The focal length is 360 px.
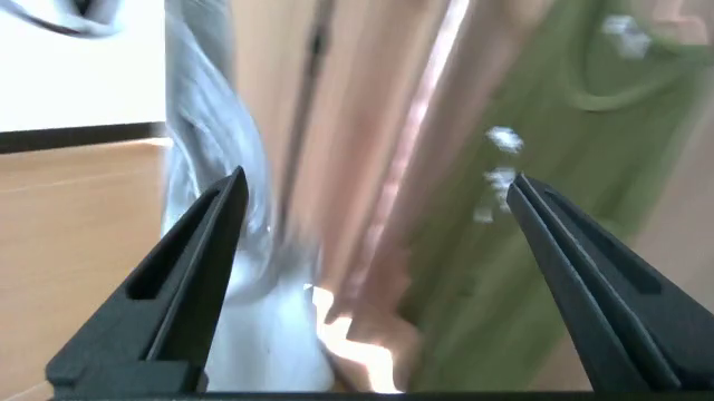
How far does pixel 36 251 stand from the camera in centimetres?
112.1

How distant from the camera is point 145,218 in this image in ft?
4.305

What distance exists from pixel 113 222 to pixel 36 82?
2.588 ft

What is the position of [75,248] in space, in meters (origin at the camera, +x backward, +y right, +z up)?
(-1.150, -0.900, -0.154)

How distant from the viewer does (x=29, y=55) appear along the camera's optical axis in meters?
1.443

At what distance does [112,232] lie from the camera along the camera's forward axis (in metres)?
1.232

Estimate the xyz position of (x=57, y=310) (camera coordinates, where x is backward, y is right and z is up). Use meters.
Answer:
(-0.975, -0.812, -0.298)

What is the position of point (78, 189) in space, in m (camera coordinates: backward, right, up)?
(-1.373, -1.061, 0.043)

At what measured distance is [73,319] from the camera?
3.154 ft

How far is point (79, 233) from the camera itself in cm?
120.9

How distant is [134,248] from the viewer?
3.919 feet

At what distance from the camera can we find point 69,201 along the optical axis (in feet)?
4.336

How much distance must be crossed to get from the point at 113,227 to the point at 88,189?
26.3cm

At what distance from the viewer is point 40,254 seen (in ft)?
3.649
